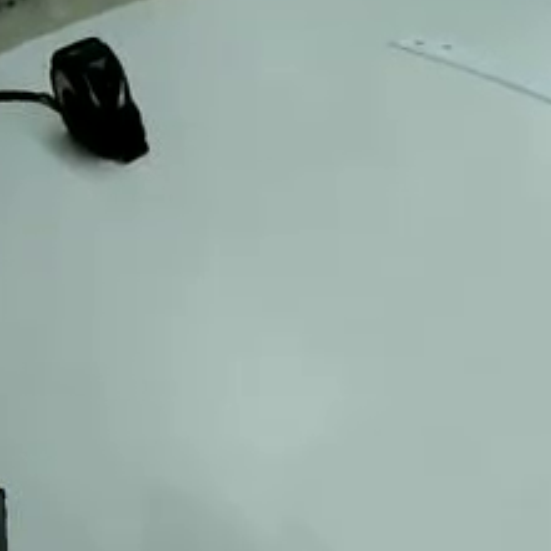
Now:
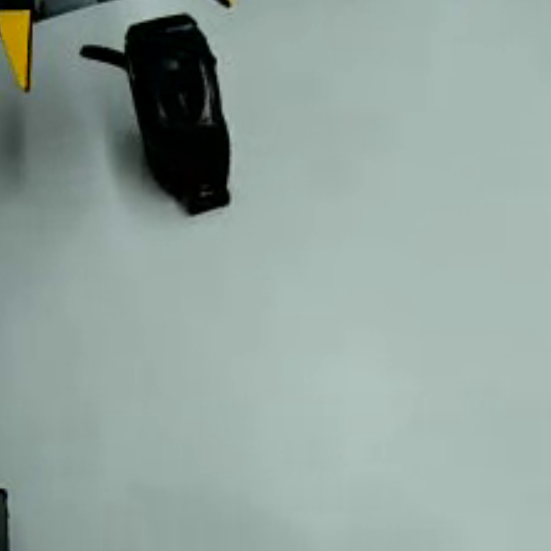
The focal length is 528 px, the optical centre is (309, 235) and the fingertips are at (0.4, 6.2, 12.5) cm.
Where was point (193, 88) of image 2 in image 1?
[115, 79]
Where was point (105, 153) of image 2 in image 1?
[42, 150]
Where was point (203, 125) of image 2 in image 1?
[122, 107]
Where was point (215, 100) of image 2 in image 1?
[126, 90]
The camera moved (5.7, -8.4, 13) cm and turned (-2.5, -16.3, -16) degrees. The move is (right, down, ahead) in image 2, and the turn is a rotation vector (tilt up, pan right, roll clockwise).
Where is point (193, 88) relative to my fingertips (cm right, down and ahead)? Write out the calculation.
In image 1: (115, 79)
Lens distortion: too large to triangulate
Estimated depth ≈ 26.7 cm
Right of the camera ≈ -6.1 cm
Down from the camera ≈ -7.8 cm
From the fingertips = (right, down, depth) - fingertips = (-6.1, -7.8, 26.7) - (0.4, 6.2, 12.5) = (-6.5, -14.0, 14.2) cm
Between the fingers? no
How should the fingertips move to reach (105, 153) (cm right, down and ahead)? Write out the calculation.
In image 1: (42, 150)
Lens distortion: too large to triangulate
Estimated depth ≈ 32.4 cm
Right of the camera ≈ -13.3 cm
Down from the camera ≈ -5.4 cm
From the fingertips = (right, down, depth) - fingertips = (-13.3, -5.4, 32.4) - (0.4, 6.2, 12.5) = (-13.7, -11.6, 19.9) cm
Between the fingers? no
